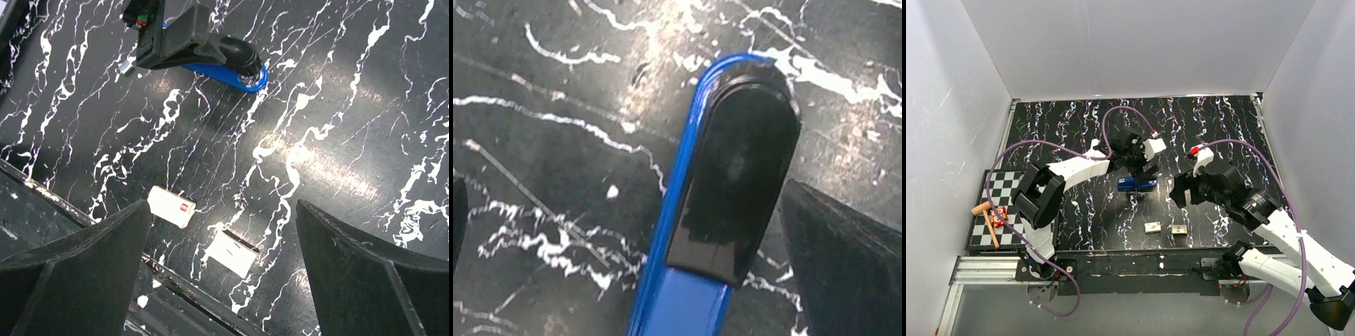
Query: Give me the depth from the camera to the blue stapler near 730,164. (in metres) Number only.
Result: 0.153
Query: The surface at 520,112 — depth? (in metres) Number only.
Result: 0.213
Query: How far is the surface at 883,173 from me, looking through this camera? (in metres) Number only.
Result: 0.213
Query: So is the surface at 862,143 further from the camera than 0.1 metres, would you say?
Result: Yes
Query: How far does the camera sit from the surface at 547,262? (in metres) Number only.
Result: 0.223
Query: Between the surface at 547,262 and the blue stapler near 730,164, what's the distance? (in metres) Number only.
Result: 0.105
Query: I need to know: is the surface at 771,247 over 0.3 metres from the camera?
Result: No
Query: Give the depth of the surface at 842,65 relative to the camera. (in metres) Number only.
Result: 0.207
